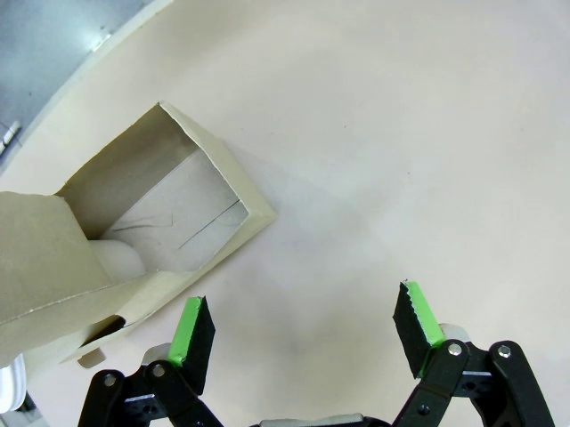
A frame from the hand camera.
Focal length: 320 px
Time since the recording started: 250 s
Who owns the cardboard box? The photo can't show who owns it.
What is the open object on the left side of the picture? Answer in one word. Box
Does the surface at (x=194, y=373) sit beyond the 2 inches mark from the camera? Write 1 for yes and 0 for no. 1
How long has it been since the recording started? 250 s
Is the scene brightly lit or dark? Brightly lit
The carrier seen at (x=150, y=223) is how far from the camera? 10.1 inches.
